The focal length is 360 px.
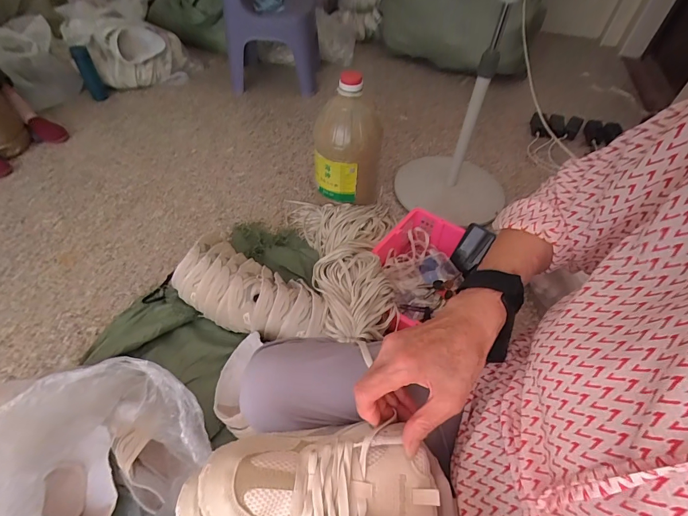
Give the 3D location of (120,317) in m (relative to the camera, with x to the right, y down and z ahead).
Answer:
(-0.538, 0.143, 0.855)

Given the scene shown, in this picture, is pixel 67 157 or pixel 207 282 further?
pixel 67 157

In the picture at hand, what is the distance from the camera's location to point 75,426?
1.781 ft

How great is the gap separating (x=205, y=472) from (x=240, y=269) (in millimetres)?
612

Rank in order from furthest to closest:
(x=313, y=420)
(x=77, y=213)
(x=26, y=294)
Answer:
(x=77, y=213) → (x=26, y=294) → (x=313, y=420)

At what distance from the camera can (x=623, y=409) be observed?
22.1 centimetres

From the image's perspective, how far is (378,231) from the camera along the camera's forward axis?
44.37 inches

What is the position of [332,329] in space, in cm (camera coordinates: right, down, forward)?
(-2.6, 15.5, 77.3)

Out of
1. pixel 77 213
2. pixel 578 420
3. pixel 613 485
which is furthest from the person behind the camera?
pixel 77 213

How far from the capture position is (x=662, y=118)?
29.5cm

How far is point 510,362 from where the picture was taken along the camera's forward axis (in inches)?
14.54

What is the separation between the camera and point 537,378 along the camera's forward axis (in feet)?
0.95

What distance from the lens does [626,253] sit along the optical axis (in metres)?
0.28

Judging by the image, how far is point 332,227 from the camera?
3.618ft

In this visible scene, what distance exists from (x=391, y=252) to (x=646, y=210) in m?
0.77

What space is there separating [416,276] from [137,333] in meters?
0.74

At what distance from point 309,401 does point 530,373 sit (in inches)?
8.36

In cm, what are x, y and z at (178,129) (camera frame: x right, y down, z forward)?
(-63.9, -49.5, 137.3)

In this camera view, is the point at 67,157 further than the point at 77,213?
Yes

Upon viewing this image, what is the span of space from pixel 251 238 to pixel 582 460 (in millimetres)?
951

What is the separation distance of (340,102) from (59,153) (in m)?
0.98

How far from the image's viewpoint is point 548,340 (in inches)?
11.43

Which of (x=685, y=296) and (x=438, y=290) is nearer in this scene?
(x=685, y=296)
